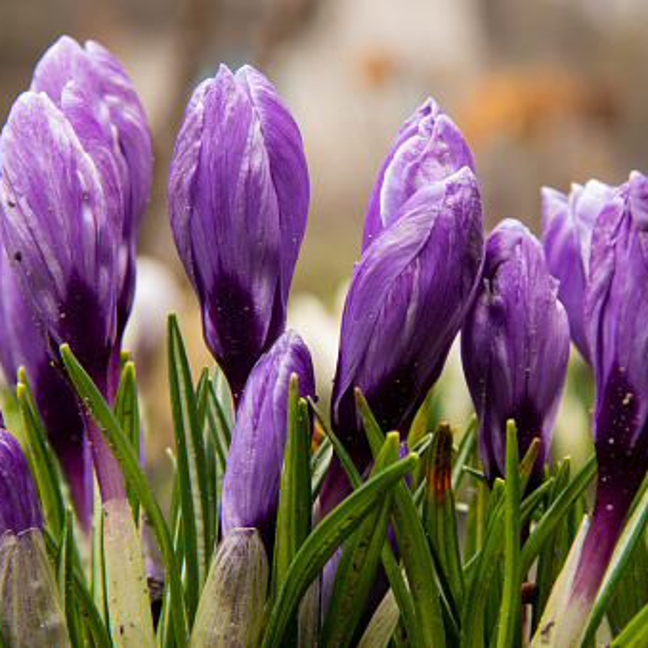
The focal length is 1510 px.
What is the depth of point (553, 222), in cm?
20.5
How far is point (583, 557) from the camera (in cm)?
18.9
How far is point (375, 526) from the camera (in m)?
0.182
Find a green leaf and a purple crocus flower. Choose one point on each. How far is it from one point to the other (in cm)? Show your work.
Green leaf: at (188, 463), depth ≈ 19.8 cm
Purple crocus flower: at (627, 364), depth ≈ 18.4 cm
Offset in the image plane ≈ 5.7 cm
Depth offset = 19.8 - 18.4 = 1.4 cm
Distance = √(offset in the image plane² + depth offset²) = √(5.7² + 1.4²) = 5.9 cm
